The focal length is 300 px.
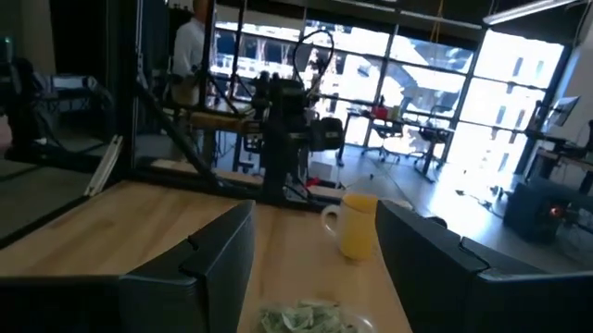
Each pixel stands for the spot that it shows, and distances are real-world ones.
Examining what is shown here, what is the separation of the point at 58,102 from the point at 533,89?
205.58 inches

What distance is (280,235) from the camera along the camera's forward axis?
601mm

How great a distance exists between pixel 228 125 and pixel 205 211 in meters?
1.13

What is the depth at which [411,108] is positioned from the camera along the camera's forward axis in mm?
4502

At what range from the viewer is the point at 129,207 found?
0.60 metres

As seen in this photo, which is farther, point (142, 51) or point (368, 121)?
point (368, 121)

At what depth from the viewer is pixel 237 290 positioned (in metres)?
0.08

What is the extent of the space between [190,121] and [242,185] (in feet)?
3.62

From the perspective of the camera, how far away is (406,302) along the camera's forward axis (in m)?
0.09

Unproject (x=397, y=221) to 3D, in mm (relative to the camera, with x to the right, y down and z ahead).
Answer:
(31, 17, 93)

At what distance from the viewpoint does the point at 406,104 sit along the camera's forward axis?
450.7cm

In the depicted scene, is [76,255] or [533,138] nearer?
[76,255]

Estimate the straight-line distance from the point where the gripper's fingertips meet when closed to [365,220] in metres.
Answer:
0.44

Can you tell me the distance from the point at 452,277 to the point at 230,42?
3948 mm

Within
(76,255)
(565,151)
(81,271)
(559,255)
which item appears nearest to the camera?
(81,271)

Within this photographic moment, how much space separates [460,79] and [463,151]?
1051 mm

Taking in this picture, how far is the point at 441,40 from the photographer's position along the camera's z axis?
4.27 m

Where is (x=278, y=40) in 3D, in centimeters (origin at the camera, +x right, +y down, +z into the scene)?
(-22.5, -169.9, 409.8)

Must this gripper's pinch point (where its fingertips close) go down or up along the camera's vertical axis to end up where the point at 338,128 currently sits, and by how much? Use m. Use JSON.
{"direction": "up", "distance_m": 0.088}

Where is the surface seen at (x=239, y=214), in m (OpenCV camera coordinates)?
(-0.017, 0.015, 0.092)

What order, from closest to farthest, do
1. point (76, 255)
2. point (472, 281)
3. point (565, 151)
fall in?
point (472, 281) < point (76, 255) < point (565, 151)

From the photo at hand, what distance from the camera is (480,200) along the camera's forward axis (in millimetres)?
3646

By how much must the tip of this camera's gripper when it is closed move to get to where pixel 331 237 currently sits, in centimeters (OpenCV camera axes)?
(6.5, 13.3, 52.5)

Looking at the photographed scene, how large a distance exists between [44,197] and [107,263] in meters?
0.27

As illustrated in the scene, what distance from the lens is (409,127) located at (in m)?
4.52

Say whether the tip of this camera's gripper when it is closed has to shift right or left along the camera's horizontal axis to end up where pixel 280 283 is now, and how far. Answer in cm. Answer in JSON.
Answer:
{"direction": "left", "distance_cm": 3.3}

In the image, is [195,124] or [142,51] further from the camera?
[195,124]
